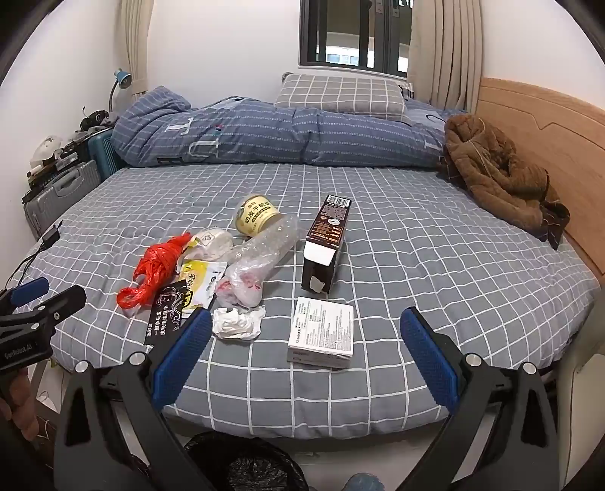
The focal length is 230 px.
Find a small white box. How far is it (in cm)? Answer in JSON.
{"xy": [320, 340], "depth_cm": 23.3}
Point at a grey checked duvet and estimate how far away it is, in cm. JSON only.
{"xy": [452, 251], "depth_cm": 43.0}
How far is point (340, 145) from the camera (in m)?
0.823
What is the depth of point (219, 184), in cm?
70.0
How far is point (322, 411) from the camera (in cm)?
21.5
